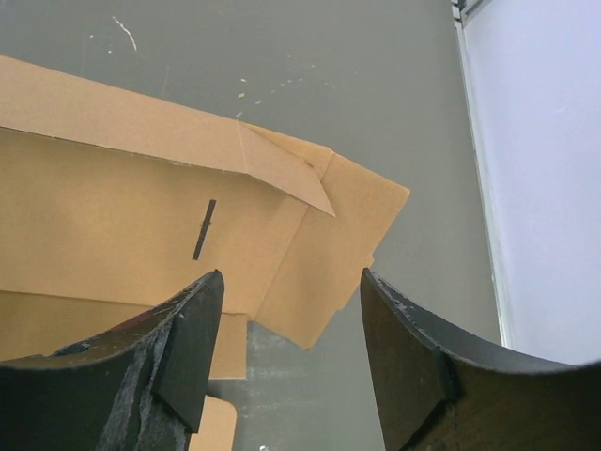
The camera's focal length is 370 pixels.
In the gripper's forward direction, the gap from the tips to the cardboard at (114, 173) measures 10cm.
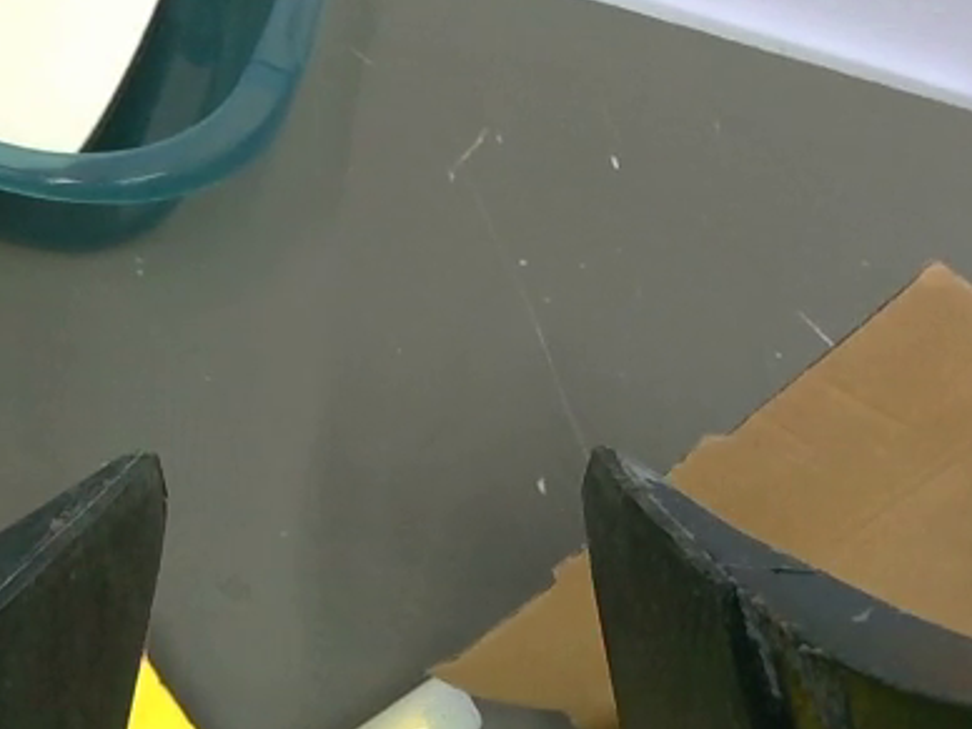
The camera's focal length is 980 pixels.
In the gripper's forward direction, the gap from the tips to the cardboard at (955, 467) measures 4cm.
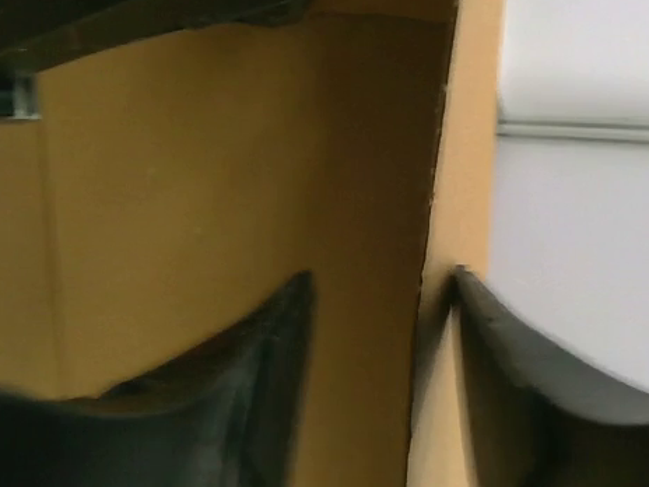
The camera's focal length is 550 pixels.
In the gripper's forward direction, the gap from the tips to the cardboard at (207, 164) measures 5cm.
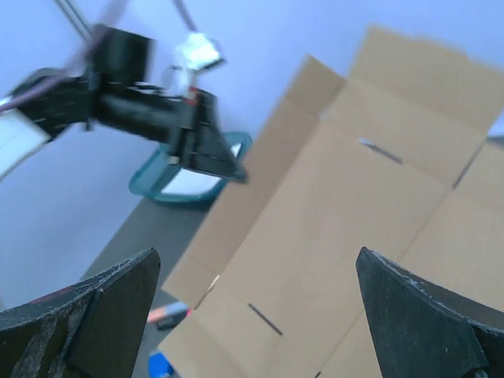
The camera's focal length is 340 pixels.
In the gripper's forward direction, the gap from the tips to the cardboard at (274, 340) measures 7cm.
